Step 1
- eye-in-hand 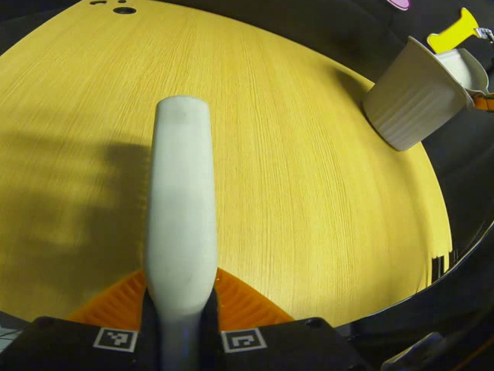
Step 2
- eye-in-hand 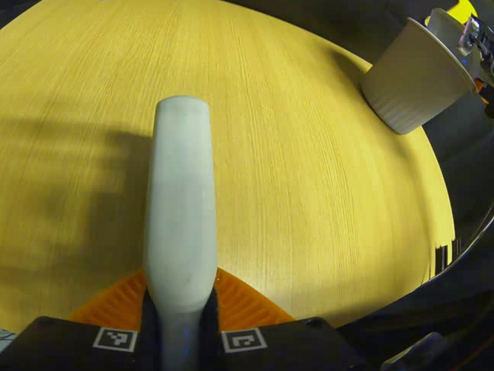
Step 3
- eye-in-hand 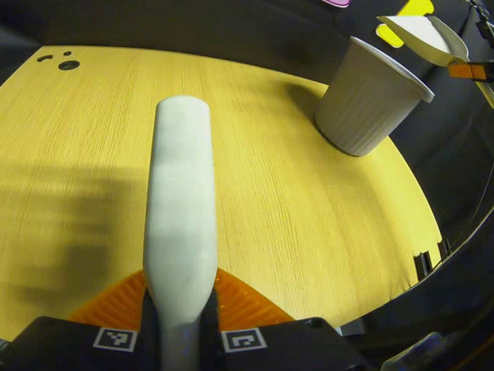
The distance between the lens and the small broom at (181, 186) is 11.7 centimeters.
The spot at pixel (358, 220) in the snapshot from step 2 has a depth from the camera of 31.1 centimeters.
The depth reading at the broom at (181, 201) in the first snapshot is 11.4 centimeters.
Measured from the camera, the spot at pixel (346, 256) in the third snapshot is 37.4 centimeters away.
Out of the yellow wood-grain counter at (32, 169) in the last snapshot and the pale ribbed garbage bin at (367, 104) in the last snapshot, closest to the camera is the yellow wood-grain counter.
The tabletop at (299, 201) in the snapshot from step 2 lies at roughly 27.5 centimeters from the camera.
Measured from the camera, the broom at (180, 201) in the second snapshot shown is 11.6 centimeters away.
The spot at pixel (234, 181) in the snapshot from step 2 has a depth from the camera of 24.8 centimeters.
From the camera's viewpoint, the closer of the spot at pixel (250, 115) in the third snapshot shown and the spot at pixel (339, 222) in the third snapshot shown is the spot at pixel (339, 222) in the third snapshot shown.
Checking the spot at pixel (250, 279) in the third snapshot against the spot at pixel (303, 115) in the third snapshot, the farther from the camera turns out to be the spot at pixel (303, 115) in the third snapshot.
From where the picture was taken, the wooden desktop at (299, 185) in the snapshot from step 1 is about 31.5 centimeters away.
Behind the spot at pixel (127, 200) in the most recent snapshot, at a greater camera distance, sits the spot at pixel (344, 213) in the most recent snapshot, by 13.6 centimeters.
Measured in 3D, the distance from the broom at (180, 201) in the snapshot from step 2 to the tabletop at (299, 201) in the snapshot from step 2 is 18.5 centimeters.
